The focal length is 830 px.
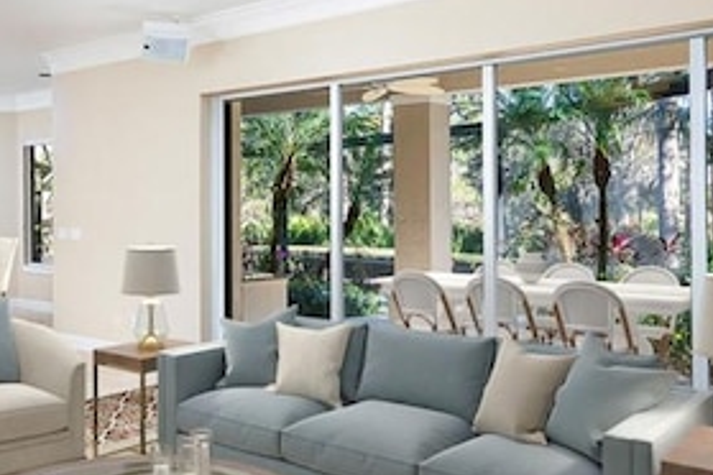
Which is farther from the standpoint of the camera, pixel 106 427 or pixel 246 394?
pixel 106 427

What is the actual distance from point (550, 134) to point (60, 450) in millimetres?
3484

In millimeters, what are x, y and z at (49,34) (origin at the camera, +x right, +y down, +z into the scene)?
(-2755, -1826, 7114)

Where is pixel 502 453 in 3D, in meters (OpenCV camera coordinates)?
(0.56, 0.85, 3.44)

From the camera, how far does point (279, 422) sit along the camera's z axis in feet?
13.0

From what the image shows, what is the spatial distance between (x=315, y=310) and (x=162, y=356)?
88.1 inches

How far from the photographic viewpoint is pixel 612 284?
525cm

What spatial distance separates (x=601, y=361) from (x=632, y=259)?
1796 mm

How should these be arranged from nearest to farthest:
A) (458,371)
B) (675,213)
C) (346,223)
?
(458,371) < (675,213) < (346,223)

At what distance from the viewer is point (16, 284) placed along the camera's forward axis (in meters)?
11.5

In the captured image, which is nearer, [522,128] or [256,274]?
[522,128]

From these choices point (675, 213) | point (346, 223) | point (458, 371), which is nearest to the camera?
point (458, 371)

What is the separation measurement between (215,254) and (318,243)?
981mm

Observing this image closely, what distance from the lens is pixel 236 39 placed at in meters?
6.57

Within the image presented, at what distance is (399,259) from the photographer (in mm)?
6098

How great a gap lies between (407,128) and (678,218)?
6.25ft

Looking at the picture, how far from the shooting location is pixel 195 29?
6678 millimetres

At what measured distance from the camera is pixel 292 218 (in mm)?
6725

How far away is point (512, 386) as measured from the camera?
146 inches

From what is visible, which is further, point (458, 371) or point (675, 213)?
point (675, 213)

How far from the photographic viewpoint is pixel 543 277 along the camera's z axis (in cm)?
548

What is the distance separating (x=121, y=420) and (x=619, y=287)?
10.7 feet

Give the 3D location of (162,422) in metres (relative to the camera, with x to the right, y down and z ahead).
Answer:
(-1.06, 1.00, 4.44)
